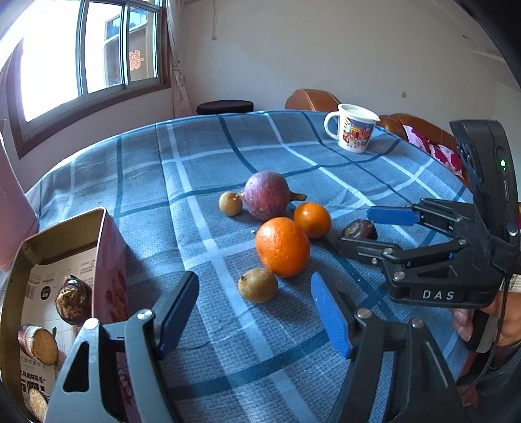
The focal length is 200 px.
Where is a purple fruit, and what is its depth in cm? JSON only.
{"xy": [266, 195], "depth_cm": 18.2}
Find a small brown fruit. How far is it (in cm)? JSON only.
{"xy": [258, 285], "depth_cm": 13.1}
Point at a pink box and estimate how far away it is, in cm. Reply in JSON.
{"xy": [109, 257], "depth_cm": 12.7}
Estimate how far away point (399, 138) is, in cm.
37.7
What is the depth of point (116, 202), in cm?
23.0
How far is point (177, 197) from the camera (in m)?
0.236
